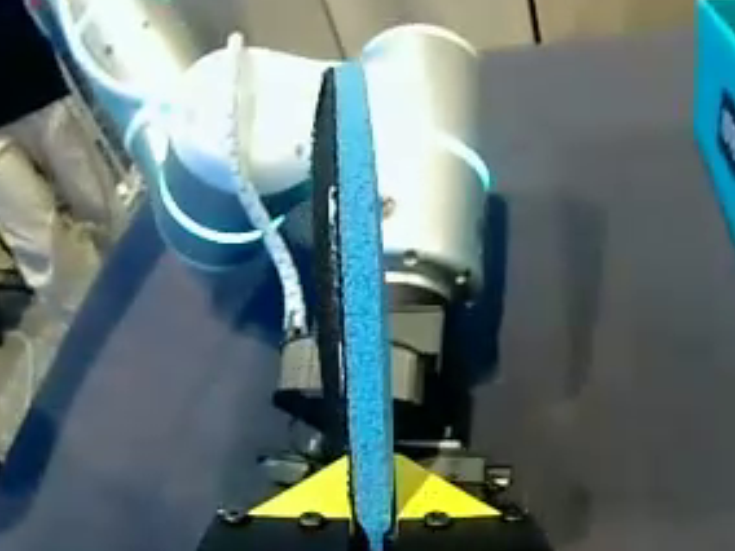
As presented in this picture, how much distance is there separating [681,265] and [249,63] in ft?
1.096

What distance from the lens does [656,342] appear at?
0.328 metres

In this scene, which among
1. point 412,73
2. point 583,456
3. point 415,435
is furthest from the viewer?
point 412,73

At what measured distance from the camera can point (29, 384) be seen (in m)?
1.693

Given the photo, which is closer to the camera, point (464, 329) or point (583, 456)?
point (583, 456)

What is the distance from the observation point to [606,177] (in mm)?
445

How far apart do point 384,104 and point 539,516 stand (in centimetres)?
26.1

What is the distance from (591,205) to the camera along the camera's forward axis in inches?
16.93

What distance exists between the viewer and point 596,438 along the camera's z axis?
0.301m

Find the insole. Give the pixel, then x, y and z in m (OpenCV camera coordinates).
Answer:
[355,296], at (-0.002, 0.004, 0.095)

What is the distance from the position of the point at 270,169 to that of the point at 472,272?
12.9 centimetres

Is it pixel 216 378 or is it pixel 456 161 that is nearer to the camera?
pixel 456 161

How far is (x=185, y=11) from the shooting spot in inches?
70.90

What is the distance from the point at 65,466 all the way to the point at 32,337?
1.812 metres

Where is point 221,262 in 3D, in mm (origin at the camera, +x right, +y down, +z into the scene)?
(-111, -9, 403)

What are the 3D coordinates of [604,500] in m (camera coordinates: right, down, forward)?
(0.135, 0.131, 0.275)

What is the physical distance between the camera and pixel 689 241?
0.371 m

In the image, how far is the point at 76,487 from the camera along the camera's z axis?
0.388 m
